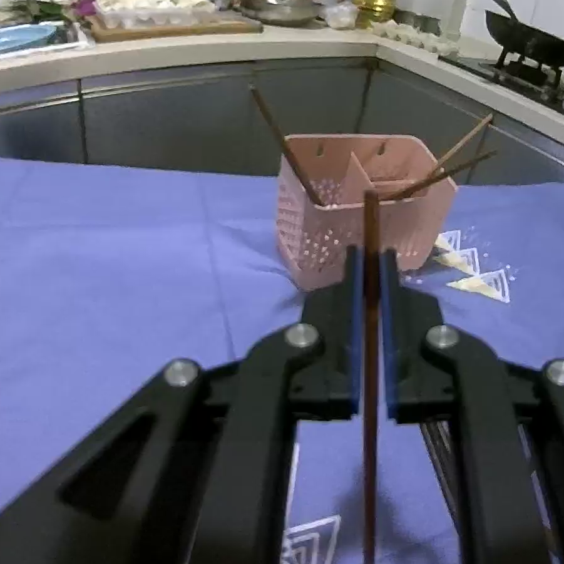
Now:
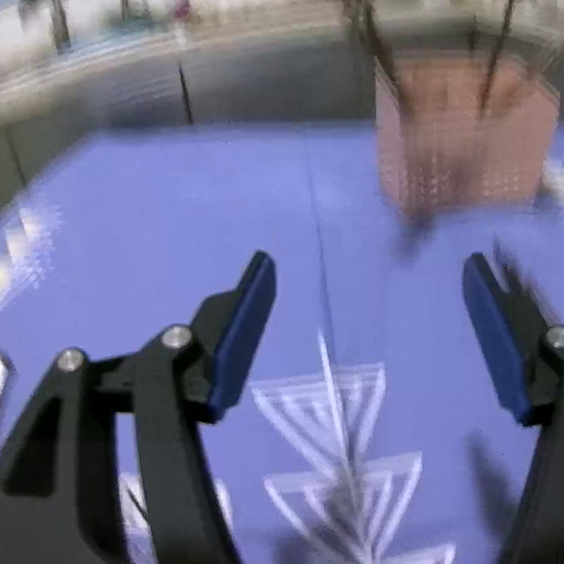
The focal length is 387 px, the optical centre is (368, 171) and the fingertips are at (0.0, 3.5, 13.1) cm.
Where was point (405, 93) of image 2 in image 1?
[309, 178]
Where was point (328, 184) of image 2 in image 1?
[225, 236]
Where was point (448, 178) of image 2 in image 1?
[341, 247]
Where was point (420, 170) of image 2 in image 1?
[315, 241]
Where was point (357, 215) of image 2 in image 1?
[254, 273]
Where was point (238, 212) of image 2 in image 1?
[137, 263]
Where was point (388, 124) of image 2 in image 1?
[288, 190]
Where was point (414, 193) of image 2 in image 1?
[308, 260]
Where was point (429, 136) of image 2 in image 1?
[326, 213]
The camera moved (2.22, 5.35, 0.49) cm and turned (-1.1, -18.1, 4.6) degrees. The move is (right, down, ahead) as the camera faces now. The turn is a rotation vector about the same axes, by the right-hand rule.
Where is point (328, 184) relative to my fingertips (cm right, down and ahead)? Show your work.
Same point in image 1: (225, 236)
Lens distortion: too large to triangulate
Estimated depth ≈ 39.4 cm
Right of the camera = (x − centre x) × depth ÷ focal length = (328 − 368) × 39.4 ÷ 387 = -4.1 cm
Down from the camera = (y − centre y) × depth ÷ focal length = (184 − 171) × 39.4 ÷ 387 = 1.3 cm
From the fingertips = (right, down, depth) − fingertips = (-4.1, 1.3, 39.4) − (0.0, 3.5, 13.1) = (-4.1, -2.2, 26.3) cm
Would the fingertips close on that exact spot? no
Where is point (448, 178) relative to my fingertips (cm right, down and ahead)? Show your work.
Same point in image 1: (341, 247)
Lens distortion: small
Without the rotation = (341, 247) rotated by (1.1, 18.1, -4.6) degrees = (471, 238)
Parallax in y = 238 − 178 = 60 px
Pixels from centre = 238 − 171 = 67 px
Depth = (focal length × move down − pixels from centre × move ahead) ÷ parallax = (387 × 5.35 − 67 × 0.49) ÷ 60 = (2070.45 − 32.83) ÷ 60 = 2037.62 ÷ 60 = 34.0 cm
Right of the camera = (x − centre x) × depth ÷ focal length = (448 − 368) × 34.0 ÷ 387 = 7.0 cm
Down from the camera = (y − centre y) × depth ÷ focal length = (178 − 171) × 34.0 ÷ 387 = 0.6 cm
From the fingertips = (right, down, depth) − fingertips = (7.0, 0.6, 34.0) − (0.0, 3.5, 13.1) = (7.0, -2.9, 20.9) cm
Would the fingertips close on that exact spot? no
